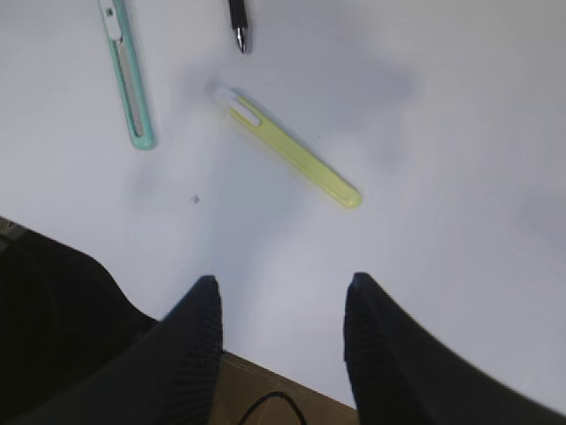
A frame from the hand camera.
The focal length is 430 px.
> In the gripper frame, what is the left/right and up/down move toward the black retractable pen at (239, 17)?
The alignment correction needed for the black retractable pen at (239, 17) in the gripper's own frame is 2.4 cm left and 6.0 cm up.
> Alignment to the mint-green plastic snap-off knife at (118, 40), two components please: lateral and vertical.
Shift 10.8 cm left and 4.6 cm up.
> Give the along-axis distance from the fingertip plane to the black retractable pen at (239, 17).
I'd say 22.9 cm.
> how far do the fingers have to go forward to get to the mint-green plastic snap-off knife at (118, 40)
22.7 cm more.
